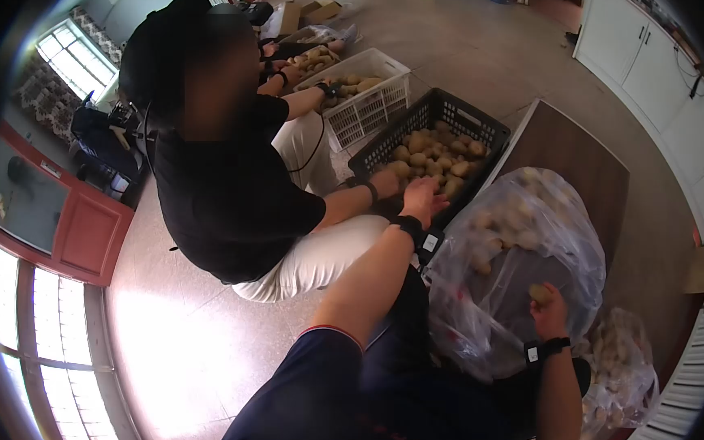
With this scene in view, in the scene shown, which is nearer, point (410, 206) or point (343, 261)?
point (410, 206)

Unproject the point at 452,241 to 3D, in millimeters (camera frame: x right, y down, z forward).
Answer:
(237, 50, 557)

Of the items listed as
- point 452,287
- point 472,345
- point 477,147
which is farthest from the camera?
point 477,147

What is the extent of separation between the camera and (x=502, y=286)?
1.853 ft

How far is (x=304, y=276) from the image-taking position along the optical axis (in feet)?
2.014

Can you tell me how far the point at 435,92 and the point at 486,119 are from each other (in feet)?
0.761

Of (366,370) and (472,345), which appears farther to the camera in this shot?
(472,345)

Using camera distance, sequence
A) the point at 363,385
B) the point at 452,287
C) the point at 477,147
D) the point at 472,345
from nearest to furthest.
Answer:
the point at 363,385, the point at 472,345, the point at 452,287, the point at 477,147

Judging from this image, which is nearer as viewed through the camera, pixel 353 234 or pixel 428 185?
pixel 428 185

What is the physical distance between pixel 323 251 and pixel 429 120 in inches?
31.85

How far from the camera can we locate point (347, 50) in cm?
161.9

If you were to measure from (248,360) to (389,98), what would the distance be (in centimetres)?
143.6

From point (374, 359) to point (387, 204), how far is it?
435mm

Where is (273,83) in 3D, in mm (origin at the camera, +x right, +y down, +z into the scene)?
(-291, -506, 789)

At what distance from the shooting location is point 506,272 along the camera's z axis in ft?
1.897

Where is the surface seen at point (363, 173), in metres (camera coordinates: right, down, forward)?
(0.042, -0.168, 0.887)

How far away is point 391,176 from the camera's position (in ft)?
2.376

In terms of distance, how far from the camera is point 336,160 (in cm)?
122.3

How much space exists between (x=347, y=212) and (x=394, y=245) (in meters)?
0.219

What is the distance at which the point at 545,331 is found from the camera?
380 mm

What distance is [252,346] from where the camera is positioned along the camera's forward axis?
1.011 metres

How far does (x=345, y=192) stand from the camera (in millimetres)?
596

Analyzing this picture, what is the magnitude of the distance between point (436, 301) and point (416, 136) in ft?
1.863
